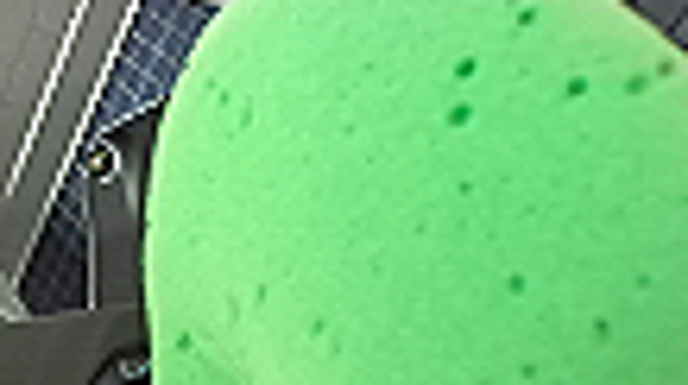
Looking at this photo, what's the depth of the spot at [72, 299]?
45.8 inches.
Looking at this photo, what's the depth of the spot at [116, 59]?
43.9 inches.
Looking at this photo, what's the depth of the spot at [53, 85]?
47.5 inches.
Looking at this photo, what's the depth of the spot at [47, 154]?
47.7 inches.
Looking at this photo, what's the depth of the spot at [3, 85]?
44.1 inches.
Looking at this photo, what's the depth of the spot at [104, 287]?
27.3 inches.
